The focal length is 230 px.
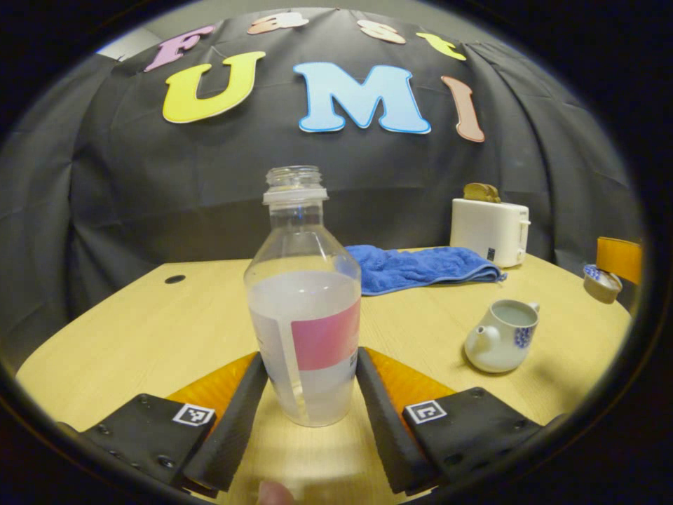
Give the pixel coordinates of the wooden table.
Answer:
[151,336]

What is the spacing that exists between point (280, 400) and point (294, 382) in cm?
4.9

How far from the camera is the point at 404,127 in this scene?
0.522 metres

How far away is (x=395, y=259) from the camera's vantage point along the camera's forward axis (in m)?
0.459

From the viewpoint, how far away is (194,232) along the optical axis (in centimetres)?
54.6

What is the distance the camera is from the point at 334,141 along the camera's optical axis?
0.519 m

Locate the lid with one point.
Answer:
(601,282)

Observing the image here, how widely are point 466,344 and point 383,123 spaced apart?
0.599m

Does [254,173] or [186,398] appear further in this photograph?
[254,173]

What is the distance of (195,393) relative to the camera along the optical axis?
0.073 metres

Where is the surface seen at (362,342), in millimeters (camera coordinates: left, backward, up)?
(-37, -269, -131)

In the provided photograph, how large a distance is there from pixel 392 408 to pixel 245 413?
7.0 cm

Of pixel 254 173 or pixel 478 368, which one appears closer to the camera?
pixel 478 368

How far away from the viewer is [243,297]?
15.76 inches

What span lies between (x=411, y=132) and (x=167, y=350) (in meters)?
0.776

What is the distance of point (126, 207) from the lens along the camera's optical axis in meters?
0.471

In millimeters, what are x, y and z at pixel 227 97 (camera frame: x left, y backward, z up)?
(279, -428, 499)

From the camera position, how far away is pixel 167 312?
324mm

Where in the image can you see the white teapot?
(500,341)

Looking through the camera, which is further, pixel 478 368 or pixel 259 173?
pixel 259 173
